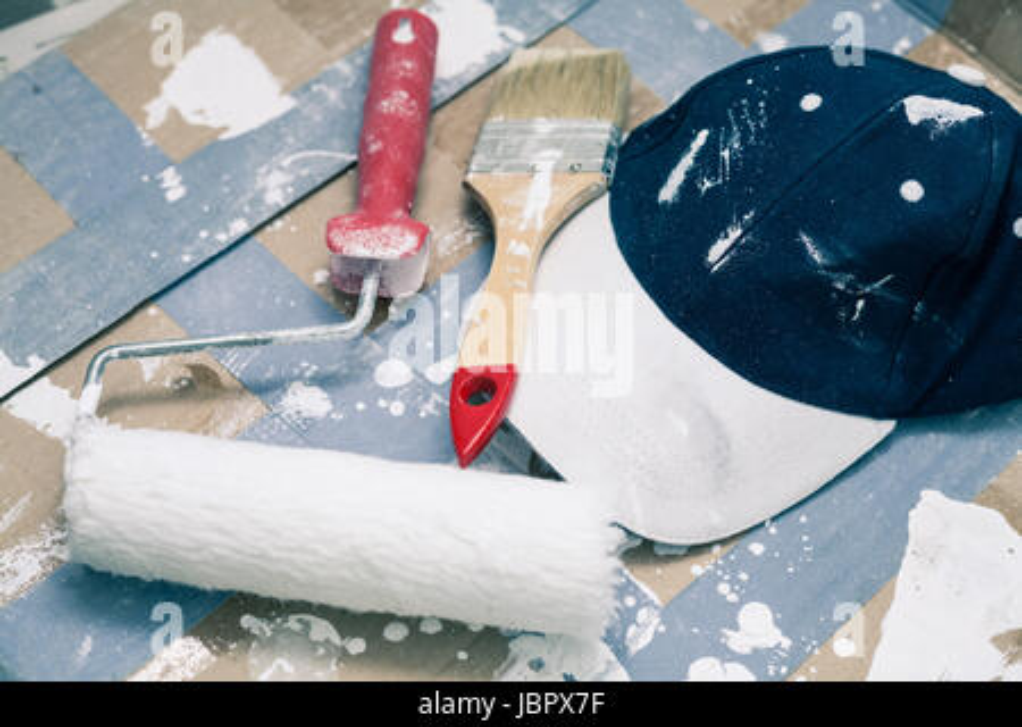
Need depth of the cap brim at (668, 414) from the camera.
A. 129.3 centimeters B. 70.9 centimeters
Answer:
B
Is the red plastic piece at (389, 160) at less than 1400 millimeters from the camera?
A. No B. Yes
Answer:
B
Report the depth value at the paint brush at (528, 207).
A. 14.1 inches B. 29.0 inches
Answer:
B
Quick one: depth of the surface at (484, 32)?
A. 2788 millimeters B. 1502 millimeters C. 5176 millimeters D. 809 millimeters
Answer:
D
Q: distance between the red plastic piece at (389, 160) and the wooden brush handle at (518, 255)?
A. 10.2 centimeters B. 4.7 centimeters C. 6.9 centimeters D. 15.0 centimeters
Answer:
C
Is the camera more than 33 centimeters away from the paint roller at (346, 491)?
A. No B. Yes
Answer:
B
